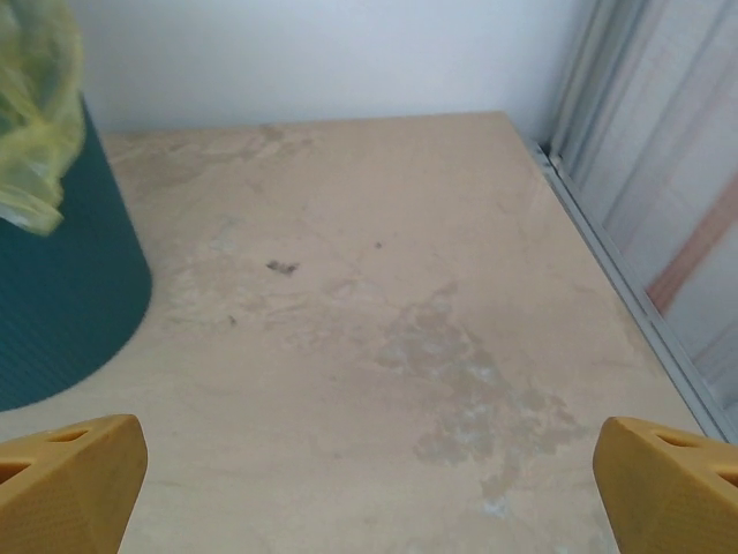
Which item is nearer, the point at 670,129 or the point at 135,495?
the point at 135,495

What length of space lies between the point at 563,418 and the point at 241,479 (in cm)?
24.4

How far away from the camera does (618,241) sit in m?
0.53

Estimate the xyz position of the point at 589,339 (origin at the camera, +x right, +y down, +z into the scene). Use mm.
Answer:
(196, 58, 397)

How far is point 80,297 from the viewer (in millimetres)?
317

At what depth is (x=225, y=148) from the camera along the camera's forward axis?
1.917 ft

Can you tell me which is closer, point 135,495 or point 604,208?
point 135,495

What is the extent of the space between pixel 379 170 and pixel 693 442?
50.4 cm

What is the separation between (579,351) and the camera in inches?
15.30

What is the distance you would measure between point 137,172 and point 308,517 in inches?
17.60

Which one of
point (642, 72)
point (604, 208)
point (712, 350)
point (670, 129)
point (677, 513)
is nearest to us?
point (677, 513)

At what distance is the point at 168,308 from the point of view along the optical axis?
1.359 feet

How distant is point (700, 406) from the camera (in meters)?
0.39

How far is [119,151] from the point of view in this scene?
57.8 centimetres

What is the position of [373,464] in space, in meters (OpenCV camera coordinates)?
(0.005, 0.137, 0.325)

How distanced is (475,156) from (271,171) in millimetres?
257

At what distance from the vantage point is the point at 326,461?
32.6 centimetres

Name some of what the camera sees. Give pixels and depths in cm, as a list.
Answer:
- bin (58,300): 30.0 cm
